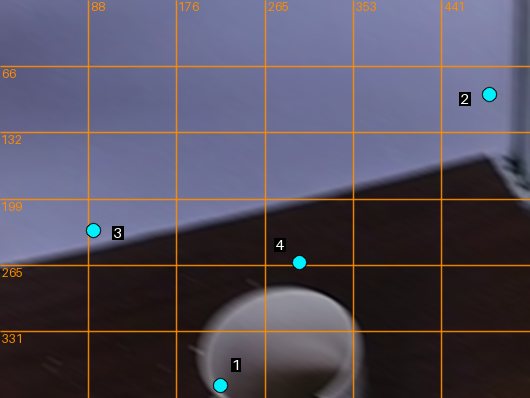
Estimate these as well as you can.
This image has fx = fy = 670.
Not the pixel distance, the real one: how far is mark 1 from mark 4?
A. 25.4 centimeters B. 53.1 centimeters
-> A
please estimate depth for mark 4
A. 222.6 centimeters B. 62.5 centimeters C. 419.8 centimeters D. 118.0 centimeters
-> B
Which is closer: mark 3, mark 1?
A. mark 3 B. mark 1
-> B
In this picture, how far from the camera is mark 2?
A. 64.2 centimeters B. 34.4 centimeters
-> A
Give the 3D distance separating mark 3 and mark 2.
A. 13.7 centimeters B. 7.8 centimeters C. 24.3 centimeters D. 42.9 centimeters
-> D
